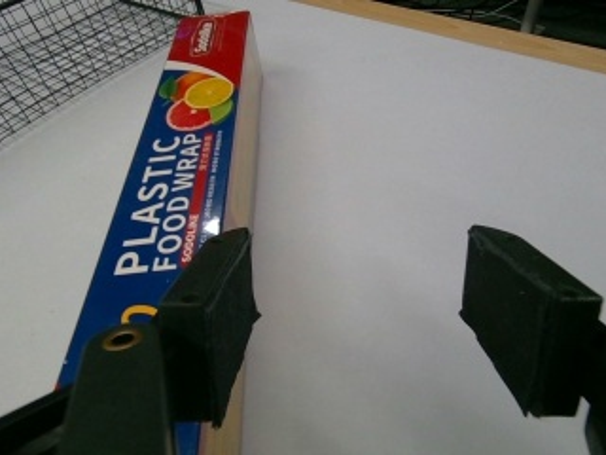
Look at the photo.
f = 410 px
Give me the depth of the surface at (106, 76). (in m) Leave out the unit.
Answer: 0.373
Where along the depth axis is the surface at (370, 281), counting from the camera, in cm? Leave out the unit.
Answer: 21.2
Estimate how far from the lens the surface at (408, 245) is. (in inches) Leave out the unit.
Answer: 8.8
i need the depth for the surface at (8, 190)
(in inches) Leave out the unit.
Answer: 11.4
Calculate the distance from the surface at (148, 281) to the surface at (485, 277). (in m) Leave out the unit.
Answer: 0.124
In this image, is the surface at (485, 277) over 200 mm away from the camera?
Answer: No
